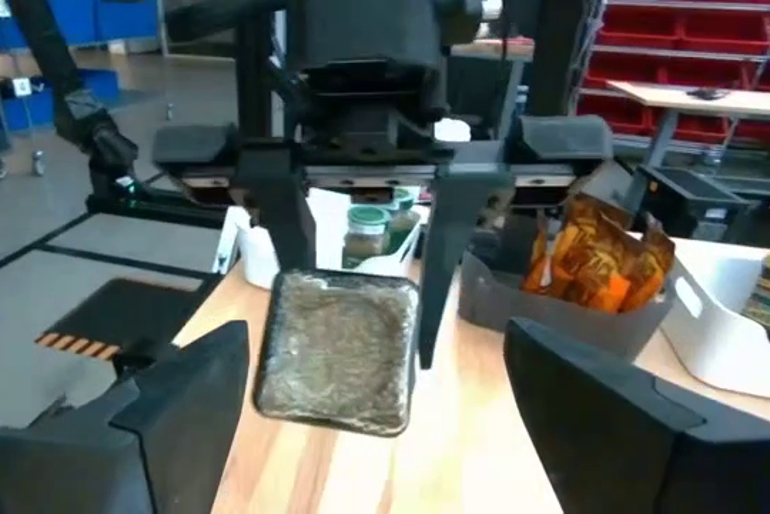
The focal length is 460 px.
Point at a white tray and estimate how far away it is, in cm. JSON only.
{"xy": [729, 354], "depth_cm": 41.0}
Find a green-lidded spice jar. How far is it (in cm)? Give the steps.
Pixel: (367, 219)
Edges: (347, 235), (387, 240)
Span in the image = √((387 − 347)² + (240 − 235)²) = 40 px
Physical span ≈ 4.2 cm
Distance = focal length × physical span / span in the image = 460 × 4.2 / 40 = 48.3 cm
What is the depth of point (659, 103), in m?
2.626
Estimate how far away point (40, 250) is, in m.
2.192
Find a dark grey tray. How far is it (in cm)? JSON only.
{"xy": [494, 301], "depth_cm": 47.7}
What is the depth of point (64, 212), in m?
2.571
